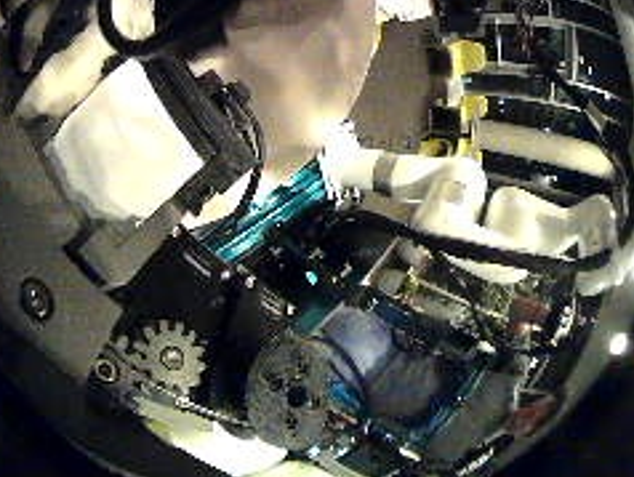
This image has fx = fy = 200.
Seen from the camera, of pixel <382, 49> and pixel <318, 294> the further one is pixel <382, 49>.
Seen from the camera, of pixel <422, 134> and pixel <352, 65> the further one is pixel <422, 134>.
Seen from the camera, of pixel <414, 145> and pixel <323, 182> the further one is pixel <414, 145>.
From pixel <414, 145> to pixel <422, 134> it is 0.29 metres.
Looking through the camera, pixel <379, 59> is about 1.25 metres away.
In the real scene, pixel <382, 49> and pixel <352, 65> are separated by 1.67 metres, point to point.
